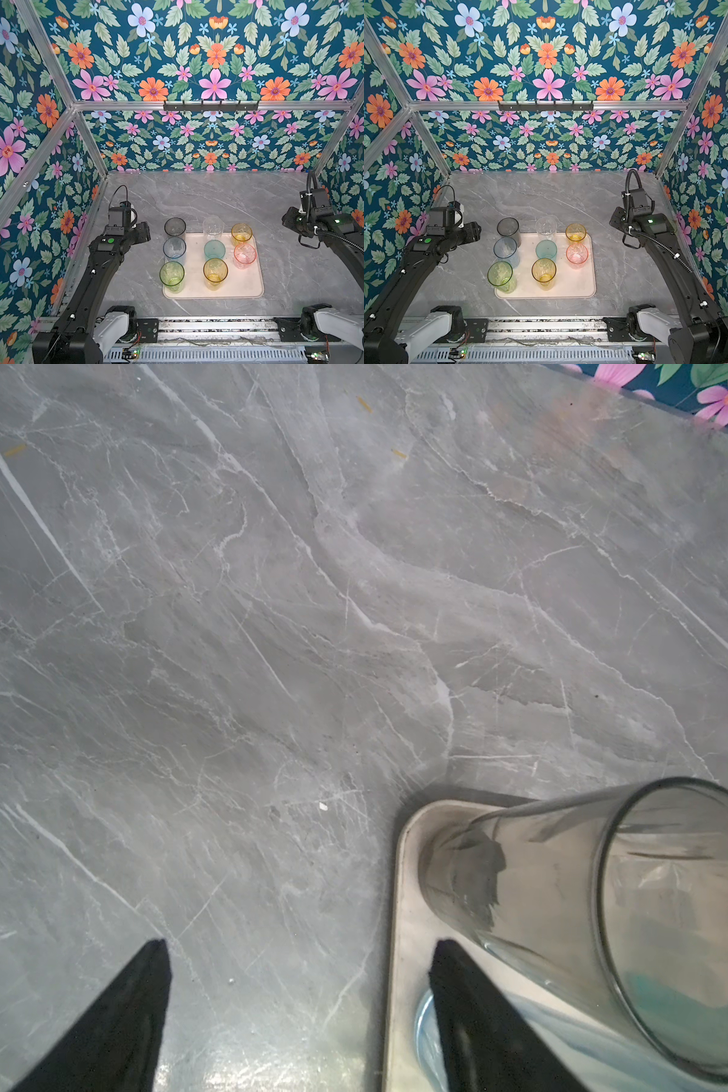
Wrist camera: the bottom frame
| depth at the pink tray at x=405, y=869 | 9.9 inches |
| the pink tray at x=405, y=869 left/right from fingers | Right: 2.5 inches |
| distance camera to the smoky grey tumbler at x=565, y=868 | 5.4 inches |
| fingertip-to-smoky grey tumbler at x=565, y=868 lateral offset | Right: 3.5 inches |
